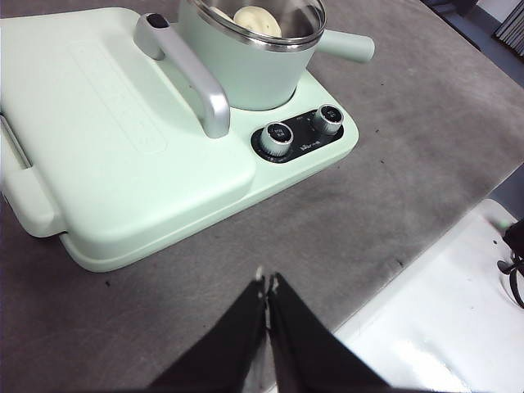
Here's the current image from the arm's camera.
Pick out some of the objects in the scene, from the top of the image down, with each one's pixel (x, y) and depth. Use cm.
- white egg: [255, 19], 40.4 cm
- light green cooking pot: [255, 71], 38.0 cm
- light green electric griddle: [106, 150], 29.8 cm

